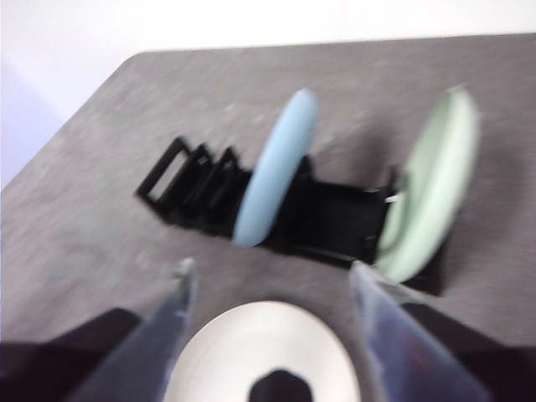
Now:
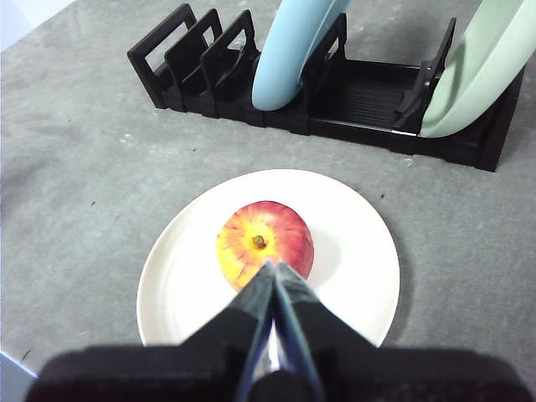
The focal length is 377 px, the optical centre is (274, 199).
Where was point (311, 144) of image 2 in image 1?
[292, 264]
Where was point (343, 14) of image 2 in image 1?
[308, 154]
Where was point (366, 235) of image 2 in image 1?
[332, 367]
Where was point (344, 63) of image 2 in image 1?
[314, 186]
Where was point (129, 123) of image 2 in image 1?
[142, 241]
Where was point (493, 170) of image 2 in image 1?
[436, 296]
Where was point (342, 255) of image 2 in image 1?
[315, 380]
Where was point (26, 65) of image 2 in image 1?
[51, 176]
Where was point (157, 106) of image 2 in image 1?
[163, 224]
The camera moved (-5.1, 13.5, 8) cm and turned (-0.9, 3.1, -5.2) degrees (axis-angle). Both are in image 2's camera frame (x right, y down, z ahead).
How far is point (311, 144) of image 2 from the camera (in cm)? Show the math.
In image 1: (292, 264)
Lens distortion: small
With the camera's turn undone = (292, 264) rotated by (0.9, -3.1, 5.2) degrees = (266, 258)
Disparity in y = 258 − 144 = 114 px
Pixels from centre = 258 − 199 = 59 px
Depth = (focal length × move down − pixels from centre × move ahead) / disparity = (377 × 13.5 − 59 × 8) / 114 = (5089.5 − 472) / 114 = 4617.5 / 114 = 40.5 cm
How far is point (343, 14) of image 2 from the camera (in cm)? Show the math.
In image 1: (308, 154)
Lens distortion: small
With the camera's turn undone = (308, 154) rotated by (0.9, -3.1, 5.2) degrees = (292, 151)
Disparity in y = 151 − 14 = 137 px
Pixels from centre = 151 − 199 = -48 px
Depth = (focal length × move down − pixels from centre × move ahead) / disparity = (377 × 13.5 − (-48) × 8) / 137 = (5089.5 − (-384)) / 137 = 5473.5 / 137 = 40.0 cm
